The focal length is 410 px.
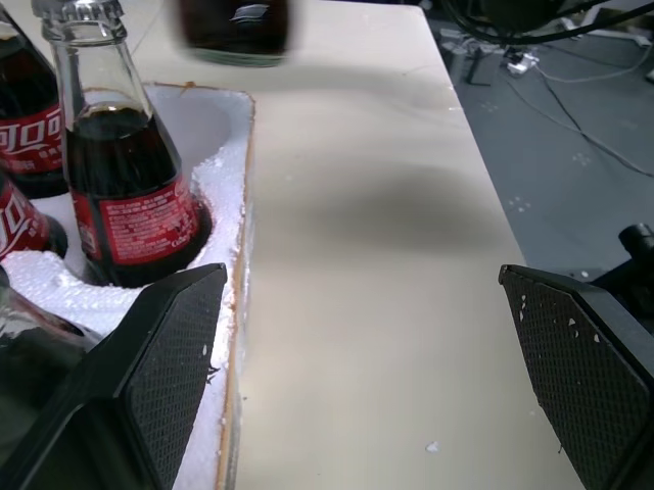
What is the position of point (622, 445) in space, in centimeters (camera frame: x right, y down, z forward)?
(4.5, 3.1, 6.1)

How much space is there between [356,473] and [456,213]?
0.222 m

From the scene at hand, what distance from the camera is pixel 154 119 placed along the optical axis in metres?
0.174

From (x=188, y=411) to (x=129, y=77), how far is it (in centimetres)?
14.2

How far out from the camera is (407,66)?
520 mm

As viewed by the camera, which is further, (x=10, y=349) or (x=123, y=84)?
(x=123, y=84)

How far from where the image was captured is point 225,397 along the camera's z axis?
0.454 ft

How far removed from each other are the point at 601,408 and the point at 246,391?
7.97 inches

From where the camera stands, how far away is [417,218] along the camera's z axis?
338mm

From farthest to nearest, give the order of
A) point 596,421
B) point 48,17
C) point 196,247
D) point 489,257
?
point 489,257 → point 196,247 → point 48,17 → point 596,421

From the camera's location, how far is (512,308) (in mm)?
98

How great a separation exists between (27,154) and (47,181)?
1.7cm

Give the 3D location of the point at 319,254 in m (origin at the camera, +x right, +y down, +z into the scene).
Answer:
(-0.006, 0.006, 0.304)

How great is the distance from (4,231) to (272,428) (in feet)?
0.534

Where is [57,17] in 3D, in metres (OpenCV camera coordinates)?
(-0.095, -0.081, 0.140)

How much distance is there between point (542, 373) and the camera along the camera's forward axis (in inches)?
3.36

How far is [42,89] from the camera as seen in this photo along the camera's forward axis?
215 mm

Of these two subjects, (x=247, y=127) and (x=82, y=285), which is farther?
(x=247, y=127)

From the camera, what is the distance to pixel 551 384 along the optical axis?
82 millimetres

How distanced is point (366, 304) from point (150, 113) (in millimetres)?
178

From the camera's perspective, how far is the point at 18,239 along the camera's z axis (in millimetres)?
180

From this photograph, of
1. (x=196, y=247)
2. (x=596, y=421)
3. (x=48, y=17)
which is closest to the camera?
(x=596, y=421)

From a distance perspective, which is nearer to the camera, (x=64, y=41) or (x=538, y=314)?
(x=538, y=314)
